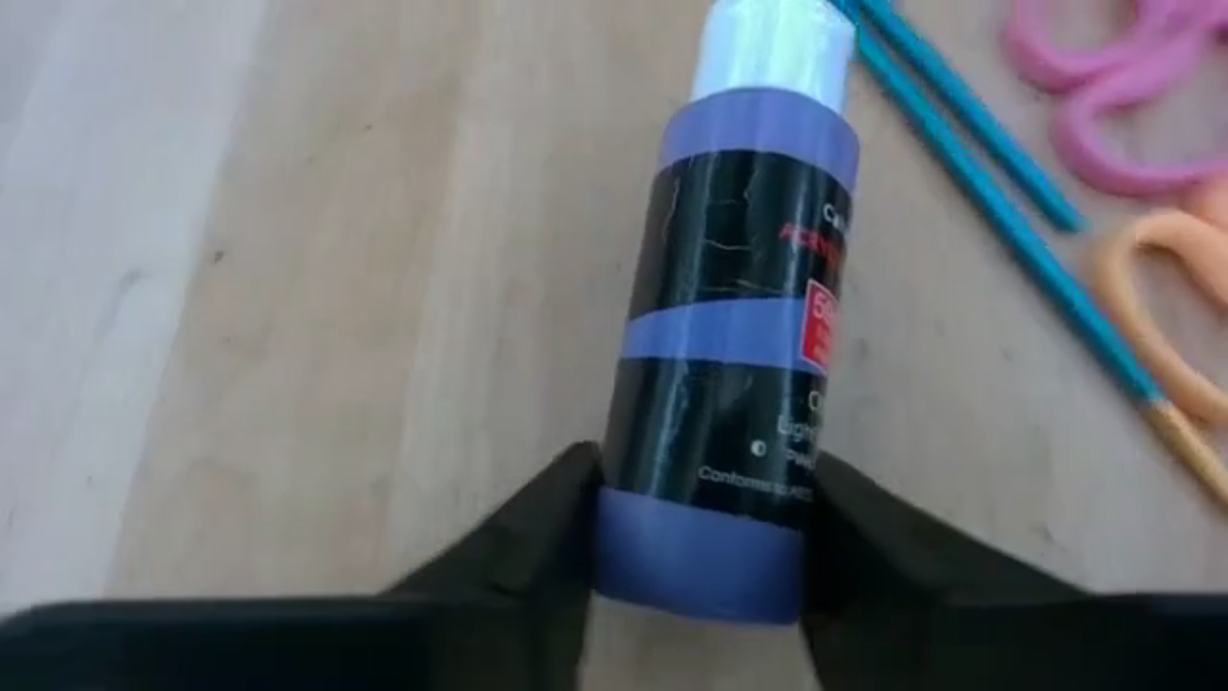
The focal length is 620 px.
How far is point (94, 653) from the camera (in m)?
0.036
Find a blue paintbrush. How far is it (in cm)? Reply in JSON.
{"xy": [1008, 212], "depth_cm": 12.1}
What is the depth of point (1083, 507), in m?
0.113
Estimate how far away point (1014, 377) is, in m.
0.119
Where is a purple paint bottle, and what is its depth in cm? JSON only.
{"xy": [739, 329], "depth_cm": 8.5}
